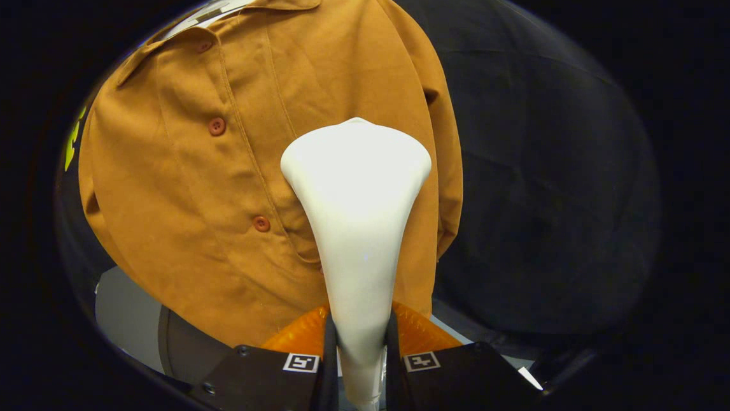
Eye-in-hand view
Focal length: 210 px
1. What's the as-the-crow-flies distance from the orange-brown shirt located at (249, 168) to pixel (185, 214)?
approx 0.073m
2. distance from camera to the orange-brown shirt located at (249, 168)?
About 0.131m.
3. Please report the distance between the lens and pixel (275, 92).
0.116m or so.
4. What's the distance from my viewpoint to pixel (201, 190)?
Pixel (201, 190) sits about 0.124m away.
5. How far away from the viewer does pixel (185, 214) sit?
That's 0.122m.
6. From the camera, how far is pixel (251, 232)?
Close to 0.151m.
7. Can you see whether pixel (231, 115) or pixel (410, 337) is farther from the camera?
Pixel (231, 115) is more distant.
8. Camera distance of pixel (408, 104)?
It's about 0.153m away.
